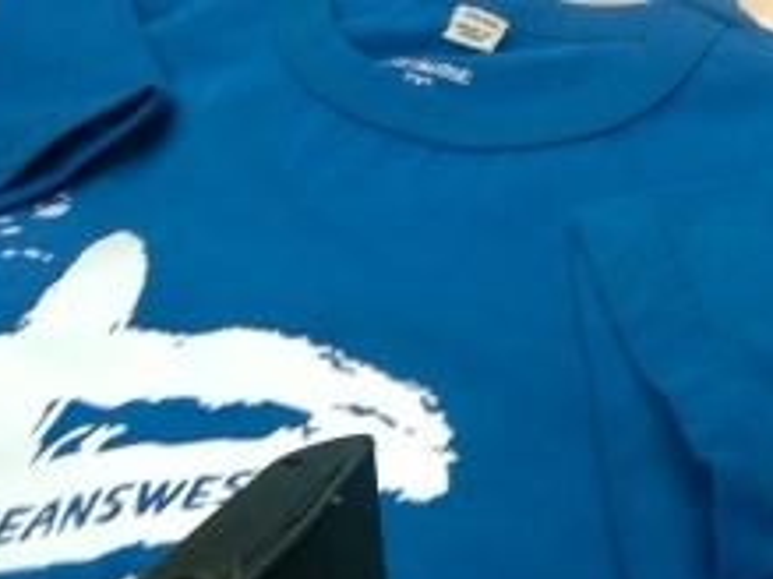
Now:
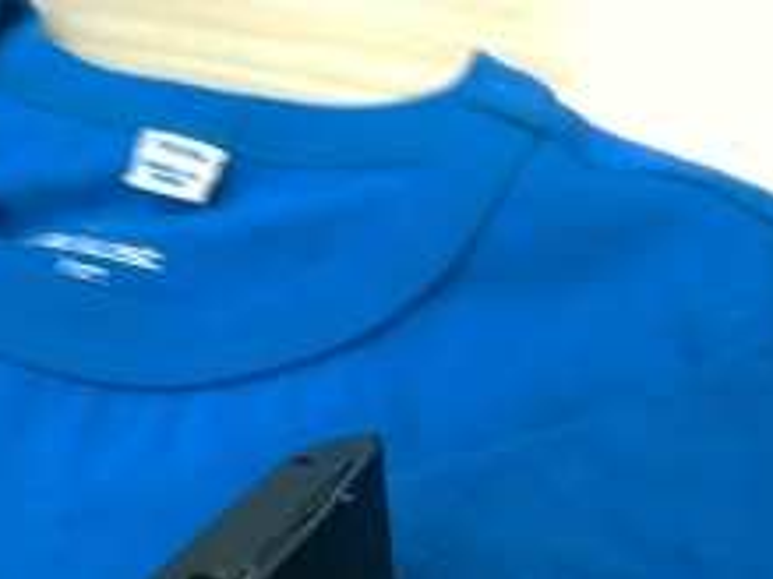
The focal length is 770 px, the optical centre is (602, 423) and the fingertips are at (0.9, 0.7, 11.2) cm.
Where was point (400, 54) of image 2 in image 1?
out of view
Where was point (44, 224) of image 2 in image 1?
[390, 54]
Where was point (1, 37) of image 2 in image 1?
out of view
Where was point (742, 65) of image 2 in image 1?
out of view
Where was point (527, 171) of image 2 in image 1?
[721, 43]
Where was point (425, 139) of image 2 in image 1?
[651, 21]
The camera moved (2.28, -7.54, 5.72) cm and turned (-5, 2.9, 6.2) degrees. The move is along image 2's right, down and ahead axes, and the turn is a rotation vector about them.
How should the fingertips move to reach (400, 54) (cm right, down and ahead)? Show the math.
Same point in image 1: out of view, so can't triangulate
Estimated depth ~ 16.8 cm
Right of the camera = (x - centre x) * depth / focal length = (400 - 602) * 16.8 / 770 = -4.4 cm
Down from the camera = (y - centre y) * depth / focal length = (54 - 423) * 16.8 / 770 = -8.1 cm
Offset = (right, down, depth) - fingertips = (-4.4, -8.1, 16.8) - (0.9, 0.7, 11.2) = (-5.3, -8.8, 5.6) cm
Between the fingers? no
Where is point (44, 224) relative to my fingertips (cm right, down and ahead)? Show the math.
Same point in image 1: (390, 54)
Lens distortion: small
Corrected for the turn = (390, 54) rotated by (5, -2.9, -6.2) degrees = (291, -10)
Shift in x = 291 - 44 = 247 px
Pixels from centre = 291 - 602 = -311 px
Depth = (focal length * move right - pixels from centre * move ahead) / shift = (770 * 2.28 - (-311) * 5.72) / 247 = (1755.6 - (-1778.92)) / 247 = 3534.52 / 247 = 14.3 cm
Right of the camera = (x - centre x) * depth / focal length = (44 - 602) * 14.3 / 770 = -10.4 cm
Down from the camera = (y - centre y) * depth / focal length = (224 - 423) * 14.3 / 770 = -3.7 cm
Offset = (right, down, depth) - fingertips = (-10.4, -3.7, 14.3) - (0.9, 0.7, 11.2) = (-11.3, -4.4, 3.1) cm
Between the fingers? no
